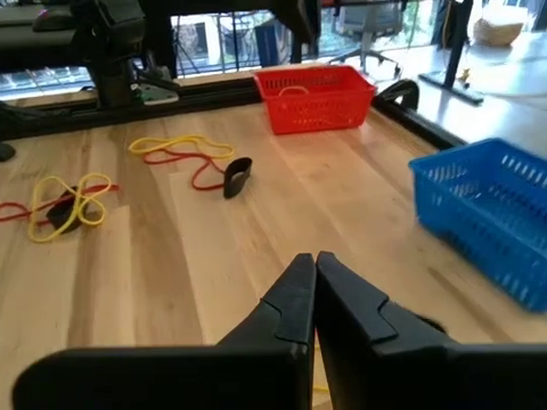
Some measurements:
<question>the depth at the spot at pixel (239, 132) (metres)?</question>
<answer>0.508 metres</answer>
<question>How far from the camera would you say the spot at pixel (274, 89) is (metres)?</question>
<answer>0.556 metres</answer>
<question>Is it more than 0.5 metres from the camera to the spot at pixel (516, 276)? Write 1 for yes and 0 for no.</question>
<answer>0</answer>
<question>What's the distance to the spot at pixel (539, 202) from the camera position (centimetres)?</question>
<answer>31.9 centimetres</answer>
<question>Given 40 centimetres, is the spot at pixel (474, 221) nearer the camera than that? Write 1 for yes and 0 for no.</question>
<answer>1</answer>
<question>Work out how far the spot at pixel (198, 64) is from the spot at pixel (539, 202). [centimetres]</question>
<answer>339.1 centimetres</answer>
